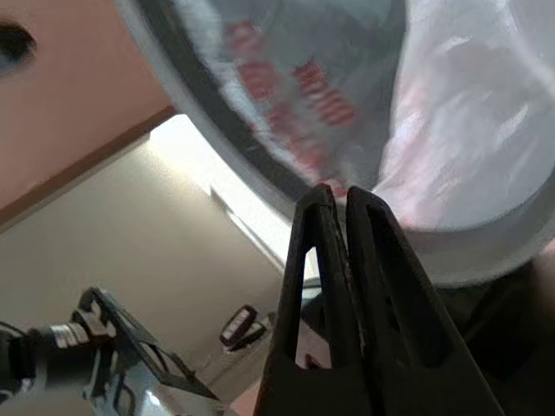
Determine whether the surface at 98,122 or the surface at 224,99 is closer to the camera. The surface at 224,99 is in front.
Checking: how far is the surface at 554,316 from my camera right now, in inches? 24.8 inches or so.
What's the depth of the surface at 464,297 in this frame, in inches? Its depth is about 22.8 inches.
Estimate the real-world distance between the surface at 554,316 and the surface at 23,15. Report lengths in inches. Just about 30.1 inches.
